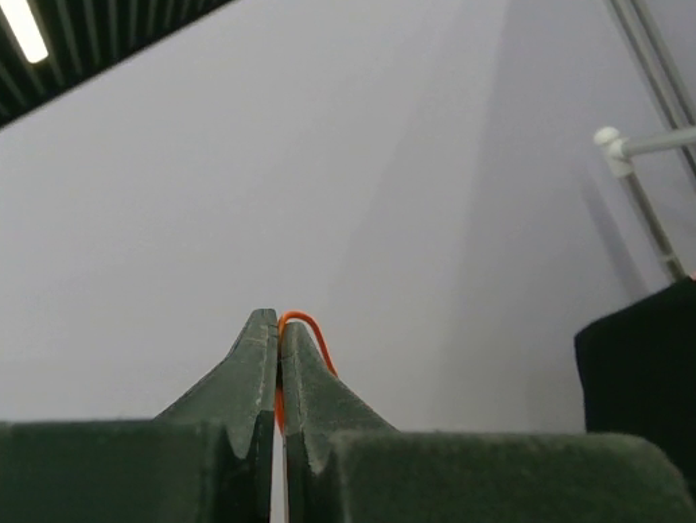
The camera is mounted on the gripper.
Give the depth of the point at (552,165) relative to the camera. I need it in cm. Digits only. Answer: 82.5
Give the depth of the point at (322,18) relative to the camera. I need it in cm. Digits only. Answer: 69.8
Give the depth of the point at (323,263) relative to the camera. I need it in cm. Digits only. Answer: 70.7
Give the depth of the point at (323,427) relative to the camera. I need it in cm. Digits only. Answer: 8.1
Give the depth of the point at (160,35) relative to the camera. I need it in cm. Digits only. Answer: 377.7
